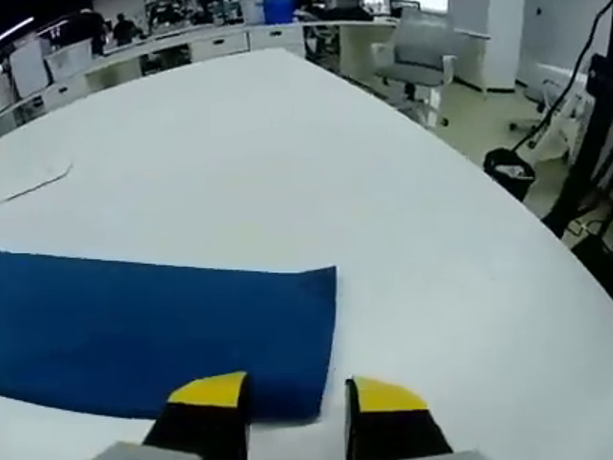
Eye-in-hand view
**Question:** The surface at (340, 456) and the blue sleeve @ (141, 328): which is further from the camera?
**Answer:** blue sleeve @ (141, 328)

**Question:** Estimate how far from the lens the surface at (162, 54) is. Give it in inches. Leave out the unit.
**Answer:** 141.8

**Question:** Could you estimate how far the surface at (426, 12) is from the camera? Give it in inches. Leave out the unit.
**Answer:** 77.0

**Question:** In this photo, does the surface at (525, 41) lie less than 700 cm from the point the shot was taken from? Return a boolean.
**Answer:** True

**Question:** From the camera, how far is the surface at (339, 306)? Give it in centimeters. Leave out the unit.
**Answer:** 17.3

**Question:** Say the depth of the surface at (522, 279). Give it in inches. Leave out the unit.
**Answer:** 6.9

